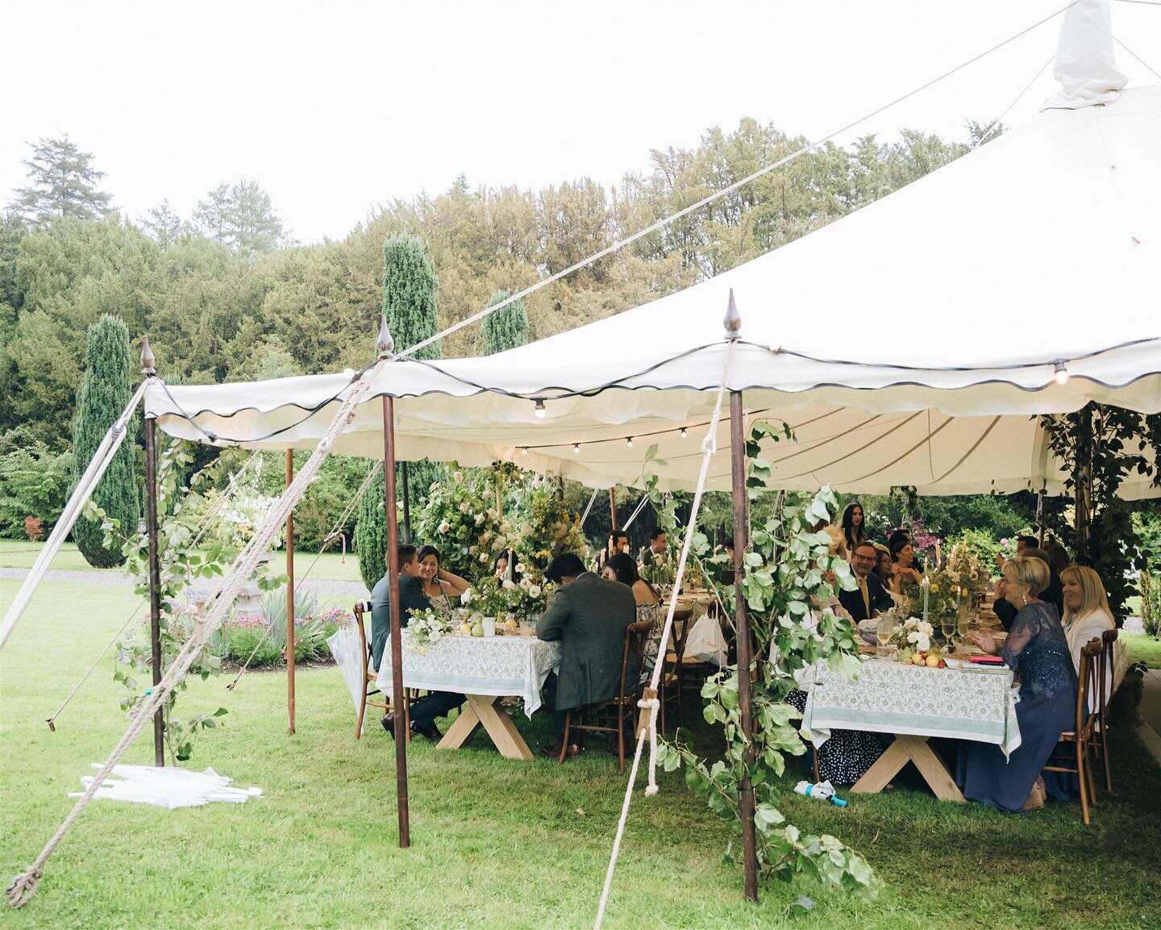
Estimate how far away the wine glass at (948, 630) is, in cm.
546.5
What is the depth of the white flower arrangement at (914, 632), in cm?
524.2
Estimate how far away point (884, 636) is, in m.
5.961
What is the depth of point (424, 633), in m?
6.219
